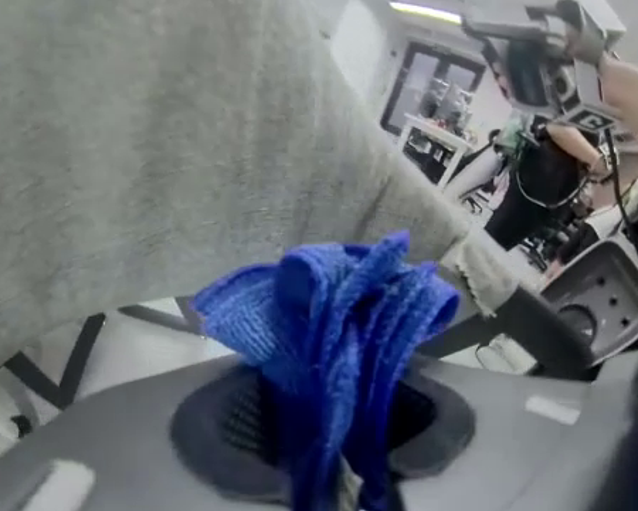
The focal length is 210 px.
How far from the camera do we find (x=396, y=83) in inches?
169.63

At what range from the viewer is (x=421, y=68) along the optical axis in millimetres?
3732

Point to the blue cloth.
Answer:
(336, 307)

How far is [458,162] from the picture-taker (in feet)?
4.815

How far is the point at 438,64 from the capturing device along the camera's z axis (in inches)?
135.16

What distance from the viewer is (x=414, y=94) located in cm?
419.3
